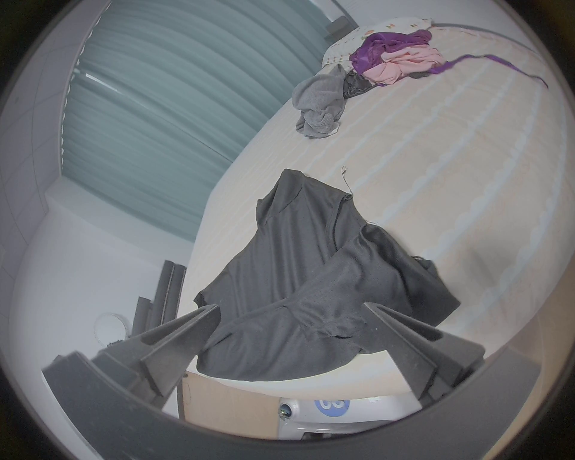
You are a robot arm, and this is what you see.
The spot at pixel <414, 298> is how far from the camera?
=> 12 cm
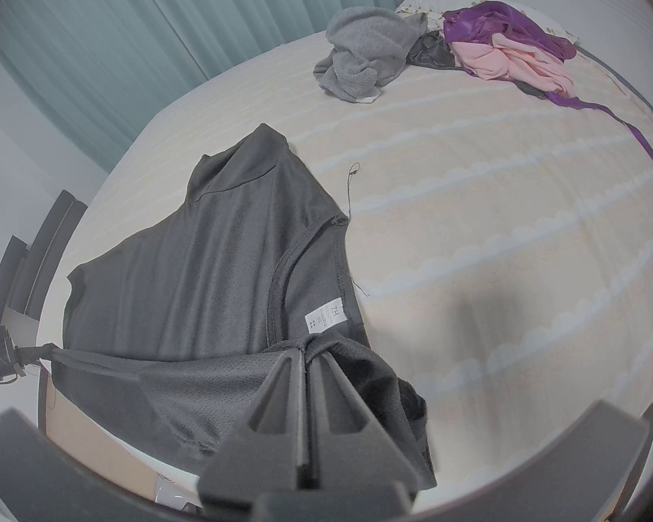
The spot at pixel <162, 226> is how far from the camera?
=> 26 cm
